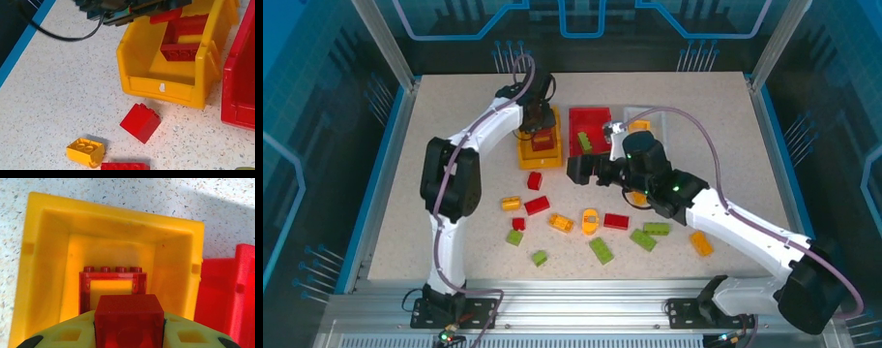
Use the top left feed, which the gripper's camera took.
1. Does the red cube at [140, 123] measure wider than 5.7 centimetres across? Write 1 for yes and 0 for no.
0
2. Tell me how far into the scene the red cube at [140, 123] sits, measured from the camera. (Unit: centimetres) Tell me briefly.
Close to 33.5 centimetres.
